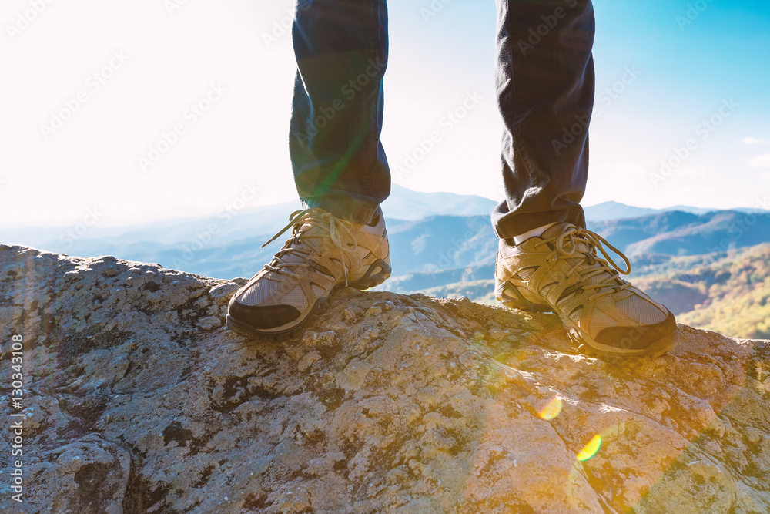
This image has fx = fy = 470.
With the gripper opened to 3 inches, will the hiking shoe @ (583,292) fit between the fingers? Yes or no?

No

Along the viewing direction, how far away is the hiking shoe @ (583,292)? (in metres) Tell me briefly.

The range from the camera to the hiking shoe @ (583,292) is 0.573 metres.

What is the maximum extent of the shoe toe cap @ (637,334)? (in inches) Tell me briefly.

Judging from the image, the shoe toe cap @ (637,334) is about 3.5 inches long.

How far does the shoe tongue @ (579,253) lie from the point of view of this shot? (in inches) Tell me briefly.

Relative to the camera, the shoe tongue @ (579,253) sits at a depth of 23.6 inches.

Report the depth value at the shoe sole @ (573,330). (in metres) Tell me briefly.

The shoe sole @ (573,330) has a depth from the camera of 0.571 metres.

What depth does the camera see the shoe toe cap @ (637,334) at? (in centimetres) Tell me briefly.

From the viewpoint of this photo, the shoe toe cap @ (637,334) is 51.3 centimetres away.

